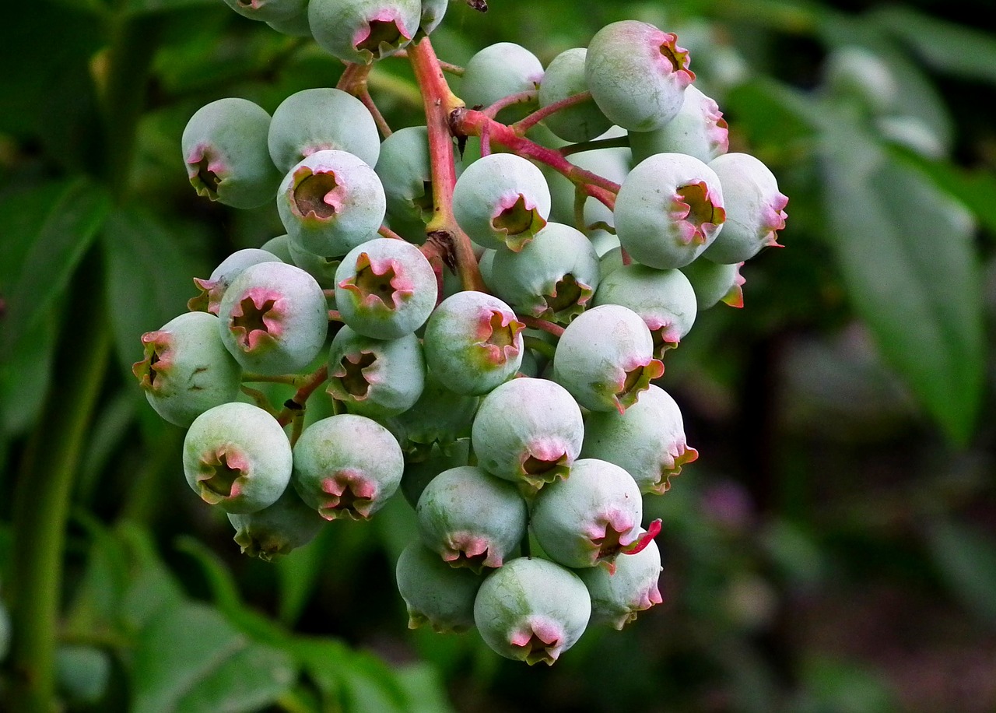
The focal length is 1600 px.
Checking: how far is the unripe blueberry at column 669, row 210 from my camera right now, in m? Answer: I'd estimate 0.137 m.
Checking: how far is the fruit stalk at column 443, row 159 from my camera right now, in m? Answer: I'd estimate 0.141 m.
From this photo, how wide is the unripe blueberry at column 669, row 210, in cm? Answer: About 1.0 cm, judging by the image.
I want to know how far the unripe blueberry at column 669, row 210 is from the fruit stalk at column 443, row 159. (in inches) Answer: About 0.8 in apart.
